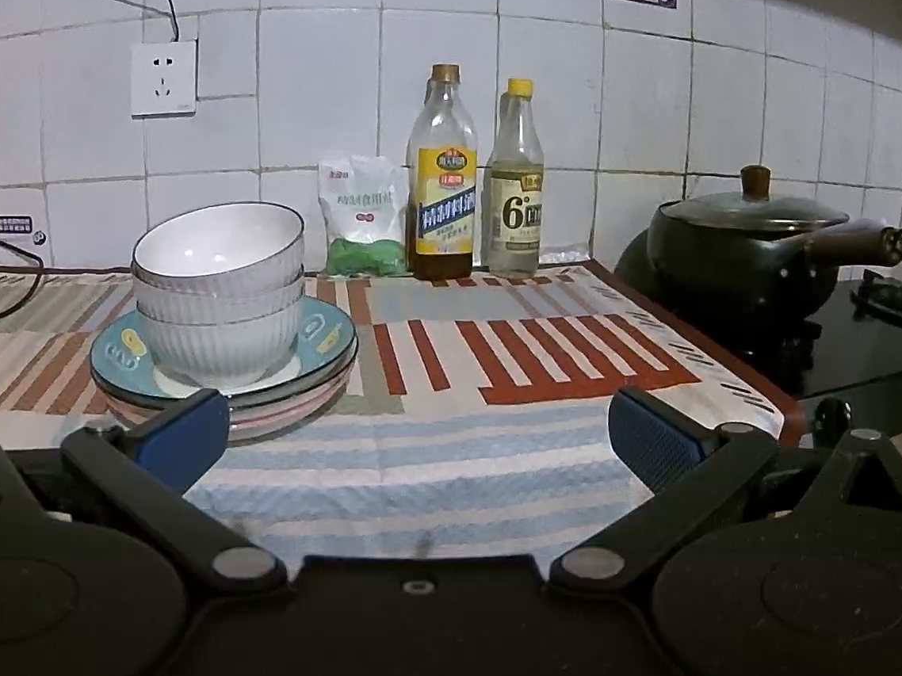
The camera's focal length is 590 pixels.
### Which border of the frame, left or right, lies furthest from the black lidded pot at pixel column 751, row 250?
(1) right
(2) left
(2) left

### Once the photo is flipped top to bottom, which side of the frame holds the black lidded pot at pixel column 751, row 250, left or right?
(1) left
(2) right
(2) right

